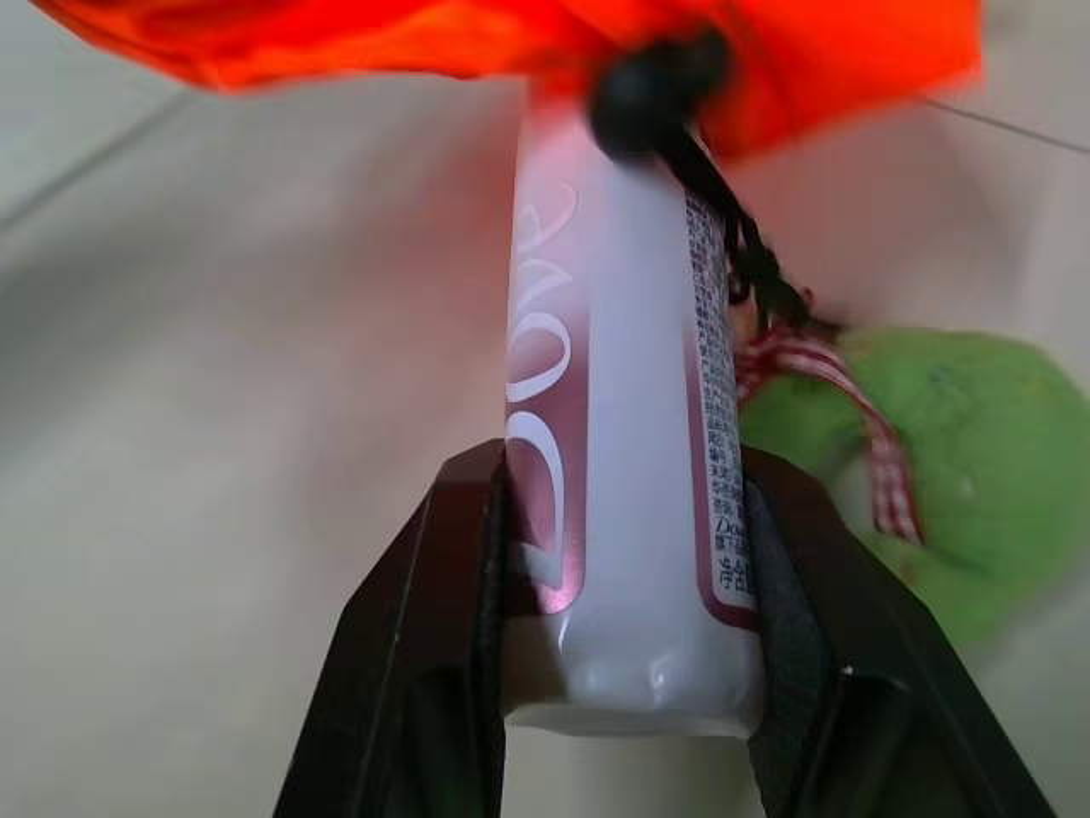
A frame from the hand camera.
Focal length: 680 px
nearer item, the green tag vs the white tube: the white tube
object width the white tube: 2.9 centimetres
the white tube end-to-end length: 7.3 centimetres
